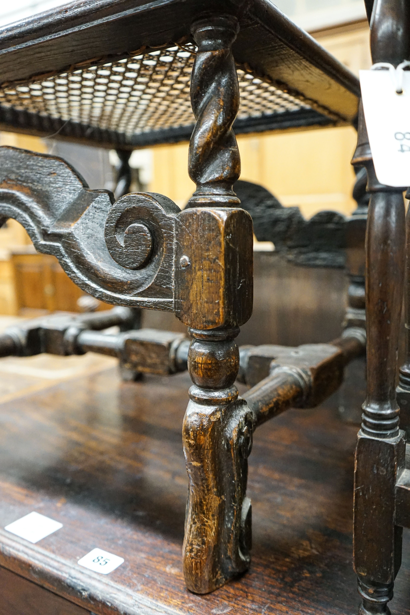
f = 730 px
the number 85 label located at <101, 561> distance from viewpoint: 22.4 in.
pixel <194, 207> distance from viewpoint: 20.0 in.
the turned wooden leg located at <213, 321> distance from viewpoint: 19.8 in.
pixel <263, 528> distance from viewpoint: 24.6 in.
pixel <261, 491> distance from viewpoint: 27.1 in.
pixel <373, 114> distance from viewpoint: 18.6 in.
